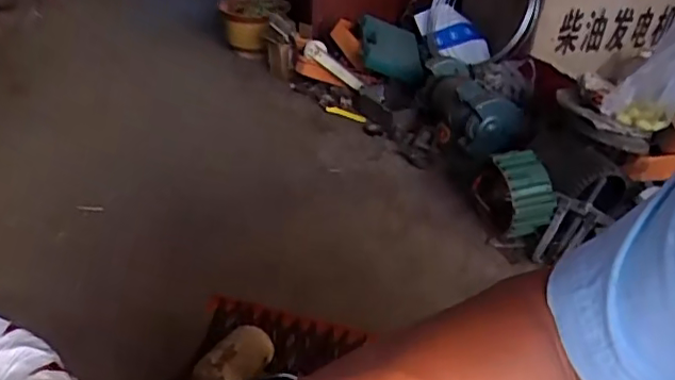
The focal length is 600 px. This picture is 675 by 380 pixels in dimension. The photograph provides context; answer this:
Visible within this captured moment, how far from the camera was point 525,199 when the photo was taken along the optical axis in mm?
1247

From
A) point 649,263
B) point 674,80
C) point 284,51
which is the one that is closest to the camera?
point 649,263

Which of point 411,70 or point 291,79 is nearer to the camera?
point 411,70

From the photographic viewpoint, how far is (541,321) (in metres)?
0.332

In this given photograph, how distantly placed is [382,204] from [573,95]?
52.6cm

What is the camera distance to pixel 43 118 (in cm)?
168.6

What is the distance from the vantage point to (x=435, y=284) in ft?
4.140

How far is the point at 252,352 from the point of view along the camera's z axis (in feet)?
2.639

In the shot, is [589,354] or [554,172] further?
[554,172]

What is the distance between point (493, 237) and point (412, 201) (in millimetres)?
295

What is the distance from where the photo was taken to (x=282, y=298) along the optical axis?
60.29 inches

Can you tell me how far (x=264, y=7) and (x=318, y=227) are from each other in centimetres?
91.6

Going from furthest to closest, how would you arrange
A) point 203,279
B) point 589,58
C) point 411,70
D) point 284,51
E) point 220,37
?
1. point 220,37
2. point 284,51
3. point 411,70
4. point 589,58
5. point 203,279

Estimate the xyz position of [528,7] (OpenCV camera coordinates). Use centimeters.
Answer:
(46.3, -44.2, 143.3)

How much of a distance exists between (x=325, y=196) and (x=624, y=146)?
69.3cm

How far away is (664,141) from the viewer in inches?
49.80

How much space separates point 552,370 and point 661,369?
5.7cm

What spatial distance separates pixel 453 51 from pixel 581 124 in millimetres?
503

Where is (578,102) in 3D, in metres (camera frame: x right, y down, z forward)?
(0.504, -0.183, 1.247)

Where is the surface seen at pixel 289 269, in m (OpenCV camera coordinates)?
(-0.122, 0.200, 1.516)

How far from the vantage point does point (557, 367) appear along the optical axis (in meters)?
0.322

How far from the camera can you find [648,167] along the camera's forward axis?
4.173 ft

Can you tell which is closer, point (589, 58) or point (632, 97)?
point (632, 97)
